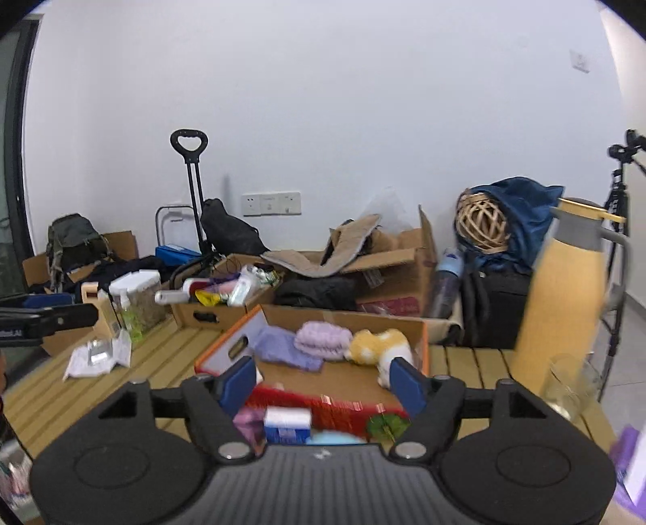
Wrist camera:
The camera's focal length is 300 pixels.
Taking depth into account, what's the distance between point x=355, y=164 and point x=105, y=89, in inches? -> about 58.4 in
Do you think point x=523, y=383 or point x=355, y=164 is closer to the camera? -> point x=523, y=383
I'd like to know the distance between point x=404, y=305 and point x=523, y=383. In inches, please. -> about 13.6 in
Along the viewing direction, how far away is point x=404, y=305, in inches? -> about 27.3 in
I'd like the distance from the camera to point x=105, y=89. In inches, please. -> about 40.7 in
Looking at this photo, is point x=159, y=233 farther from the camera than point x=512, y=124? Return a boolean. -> true
